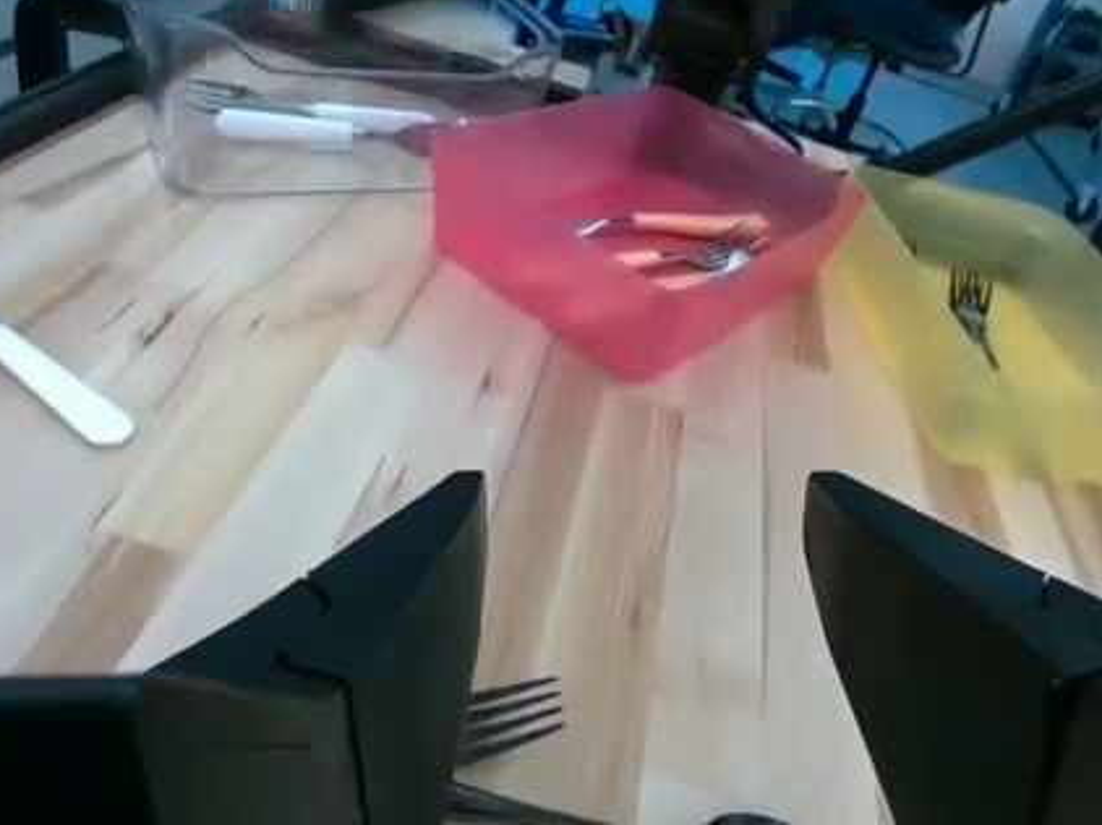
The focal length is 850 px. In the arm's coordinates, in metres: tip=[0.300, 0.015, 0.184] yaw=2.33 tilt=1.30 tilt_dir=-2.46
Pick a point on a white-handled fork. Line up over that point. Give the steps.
White-handled fork: pixel (1, 335)
Spot straight below the gripper: below the picture
Error right in the picture ~ -0.210 m
Error up in the picture ~ 0.210 m
Picture right, in the arm's axes = (cos(yaw), sin(yaw)) = (cos(2.33), sin(2.33)) = (-0.688, 0.725)
Picture up, in the arm's axes = (-sin(yaw), cos(yaw)) = (-0.725, -0.688)
Move = error right * picture right + error up * picture up = -0.210 * (-0.688, 0.725) + 0.210 * (-0.725, -0.688) = (-0.008, -0.297) m
Target = tip + move = (0.300, 0.015) + (-0.008, -0.297) = (0.292, -0.282) m
Length of the move = sqrt((-0.008)**2 + (-0.297)**2) = 0.297 m
Lined up to begin with (within 0.02 m)? 0.297 >= 0.02, so no
